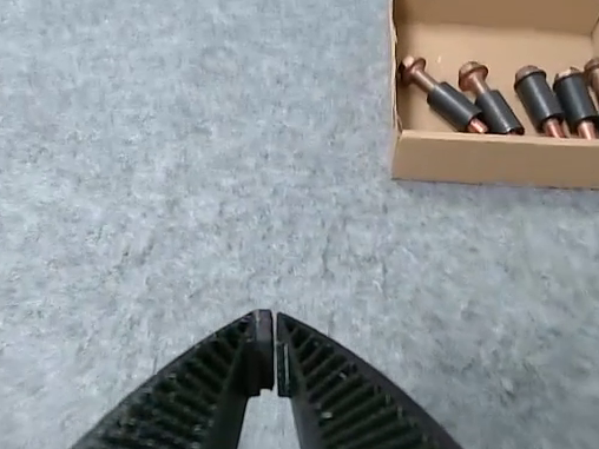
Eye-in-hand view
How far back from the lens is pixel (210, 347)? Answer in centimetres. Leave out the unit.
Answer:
11.6
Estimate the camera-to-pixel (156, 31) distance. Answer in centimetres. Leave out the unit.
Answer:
41.7
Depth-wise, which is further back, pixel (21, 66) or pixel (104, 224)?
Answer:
pixel (21, 66)
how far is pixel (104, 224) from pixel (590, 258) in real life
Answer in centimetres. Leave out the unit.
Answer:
27.4
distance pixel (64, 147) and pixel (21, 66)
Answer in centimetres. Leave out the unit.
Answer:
9.9
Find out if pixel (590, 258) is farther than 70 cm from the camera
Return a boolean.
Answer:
false
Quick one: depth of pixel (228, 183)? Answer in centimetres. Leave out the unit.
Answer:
33.2
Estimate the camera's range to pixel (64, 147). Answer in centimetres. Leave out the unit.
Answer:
35.9
